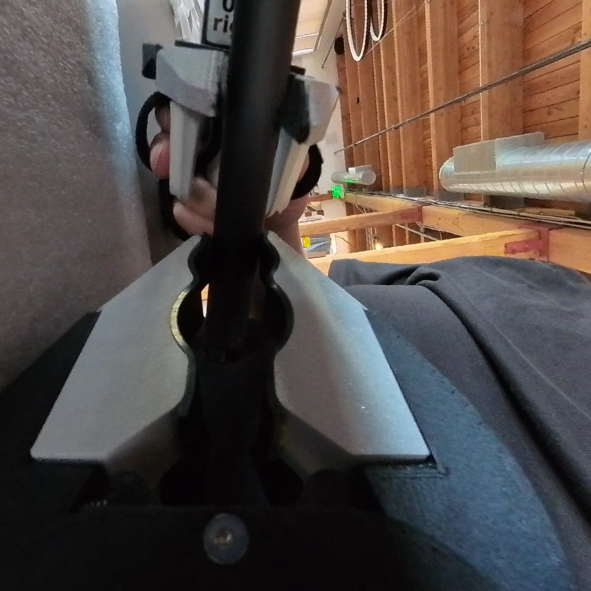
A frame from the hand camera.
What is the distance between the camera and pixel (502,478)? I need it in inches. The depth is 2.7 inches.
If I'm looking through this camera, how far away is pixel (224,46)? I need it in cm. Pixel (224,46) sits about 21.8 centimetres away.
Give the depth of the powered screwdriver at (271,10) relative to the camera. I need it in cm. Depth: 9.3 centimetres.
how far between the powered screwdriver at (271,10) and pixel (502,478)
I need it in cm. Close to 11.0 centimetres.
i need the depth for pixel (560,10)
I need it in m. Its depth is about 3.174 metres.
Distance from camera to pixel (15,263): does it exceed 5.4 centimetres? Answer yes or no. yes
